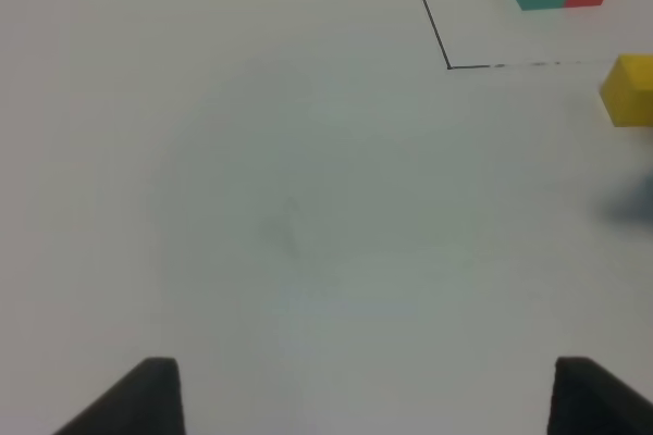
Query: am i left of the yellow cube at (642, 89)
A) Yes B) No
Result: A
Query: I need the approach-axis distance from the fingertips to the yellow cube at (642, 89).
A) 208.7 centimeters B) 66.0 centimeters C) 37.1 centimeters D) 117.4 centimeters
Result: C
